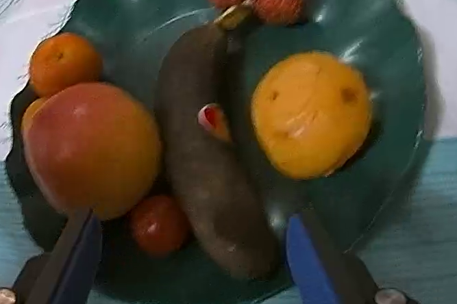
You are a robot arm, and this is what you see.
Q1. To nest the red apple onto the blackened banana, which horizontal direction must the red apple move as the camera sees it: left or right?
A1. Right

Q2. To drag a selection box from the center of the blackened banana to the center of the mandarin located at x=64, y=64 in top-origin pixel coordinates, would the y displacement be negative or positive?
A2. Negative

Q3. If something struck the red apple on its left as seen in the photo, would the red apple move toward the middle or the edge of the frame?
A3. The middle

Q4. Which way, right or left, should you tell someone standing in front of the camera and facing it to turn so the mandarin located at x=64, y=64 is straight ahead?
A4. Right

Q5. If the mandarin located at x=64, y=64 started tipping sideways toward the blackened banana, which side of the mandarin located at x=64, y=64, left or right as the camera sees it, would need a brace?
A5. Right

Q6. Should the camera pan left to bring the small tomato located at x=159, y=224 to the centre of the shot?
A6. Yes

